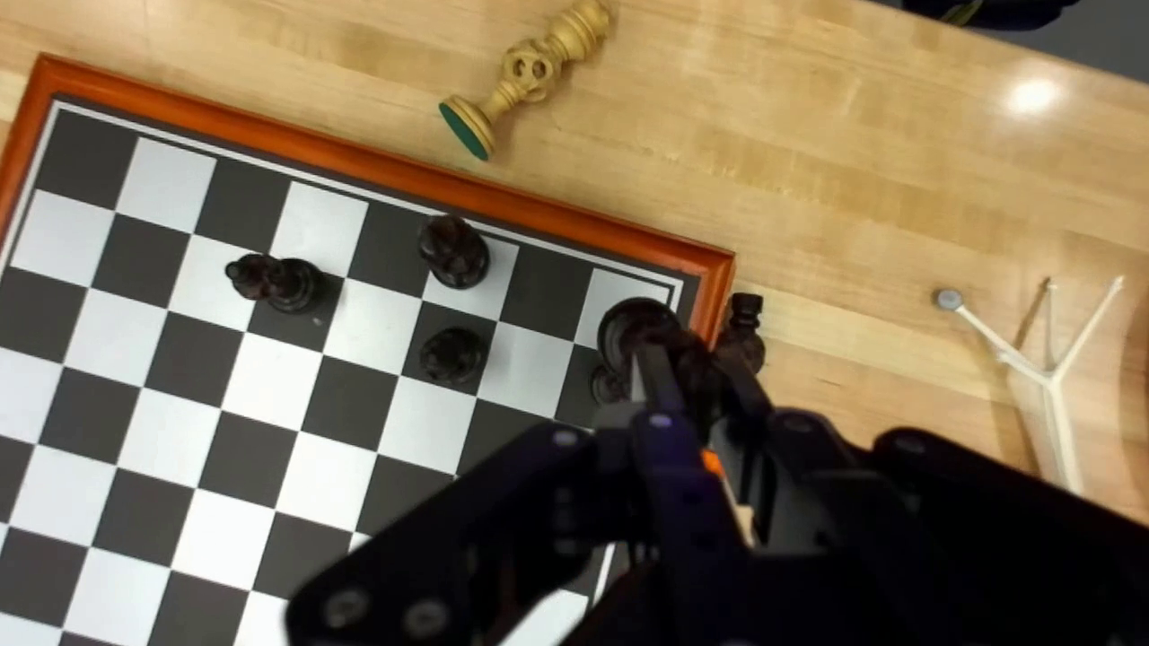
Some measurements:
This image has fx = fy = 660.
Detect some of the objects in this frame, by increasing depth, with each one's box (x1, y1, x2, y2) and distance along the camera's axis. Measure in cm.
- chessboard: [0, 57, 732, 646], 32.5 cm
- beige wooden chess piece: [439, 0, 611, 161], 32.8 cm
- white plastic tripod: [934, 276, 1123, 495], 34.1 cm

